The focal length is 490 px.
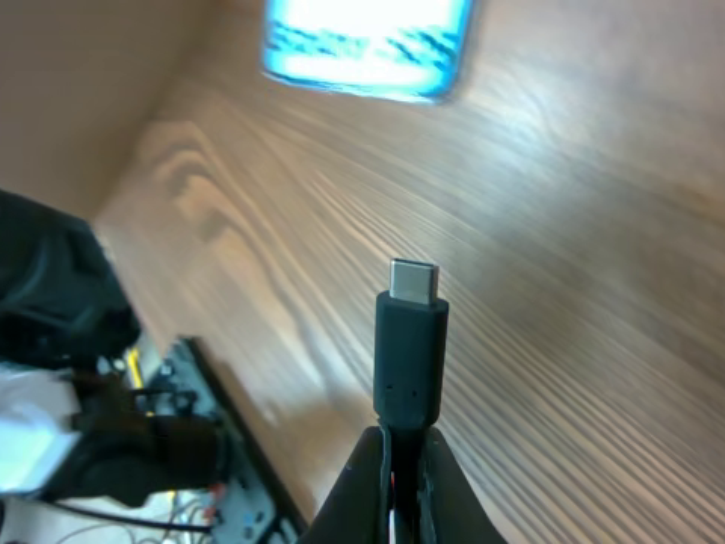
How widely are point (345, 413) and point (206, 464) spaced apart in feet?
0.424

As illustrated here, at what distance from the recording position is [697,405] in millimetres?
252

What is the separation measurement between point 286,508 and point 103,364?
5.891 ft

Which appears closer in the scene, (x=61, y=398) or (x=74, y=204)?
(x=61, y=398)

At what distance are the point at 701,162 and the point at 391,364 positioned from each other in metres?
0.293

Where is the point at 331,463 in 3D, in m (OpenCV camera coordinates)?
(-0.024, 0.156, 0.402)

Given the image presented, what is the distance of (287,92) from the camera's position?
1.910 ft

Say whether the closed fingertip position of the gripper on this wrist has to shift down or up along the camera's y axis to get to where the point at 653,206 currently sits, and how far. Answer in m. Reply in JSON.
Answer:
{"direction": "up", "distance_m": 0.076}

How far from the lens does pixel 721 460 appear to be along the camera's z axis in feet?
0.786

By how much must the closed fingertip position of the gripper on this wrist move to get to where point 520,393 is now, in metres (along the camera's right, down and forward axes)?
(0.097, 0.046, 0.222)

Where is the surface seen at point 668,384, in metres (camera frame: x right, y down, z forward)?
(0.174, 0.064, 0.264)

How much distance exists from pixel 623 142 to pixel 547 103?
0.070 meters

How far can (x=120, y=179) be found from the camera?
818 millimetres

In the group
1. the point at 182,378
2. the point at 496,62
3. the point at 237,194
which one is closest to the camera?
the point at 496,62

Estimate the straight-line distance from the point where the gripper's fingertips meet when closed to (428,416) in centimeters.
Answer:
1.0

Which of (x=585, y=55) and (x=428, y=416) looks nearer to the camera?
(x=428, y=416)

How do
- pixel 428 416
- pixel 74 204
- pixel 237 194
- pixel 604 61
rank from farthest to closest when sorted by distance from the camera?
pixel 74 204
pixel 237 194
pixel 604 61
pixel 428 416

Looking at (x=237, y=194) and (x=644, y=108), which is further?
(x=237, y=194)

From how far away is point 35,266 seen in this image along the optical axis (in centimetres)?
157.8

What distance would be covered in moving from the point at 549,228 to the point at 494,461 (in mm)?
162

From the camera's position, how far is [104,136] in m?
0.801

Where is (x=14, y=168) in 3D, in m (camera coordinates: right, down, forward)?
(-0.518, -0.155, 0.773)

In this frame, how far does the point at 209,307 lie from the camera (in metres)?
0.567

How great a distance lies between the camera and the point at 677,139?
295 mm

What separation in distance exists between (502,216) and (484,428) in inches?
6.02

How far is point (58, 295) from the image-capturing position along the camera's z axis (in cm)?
167.1

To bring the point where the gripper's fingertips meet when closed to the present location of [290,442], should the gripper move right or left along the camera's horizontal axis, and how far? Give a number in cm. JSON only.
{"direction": "left", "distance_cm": 7.0}
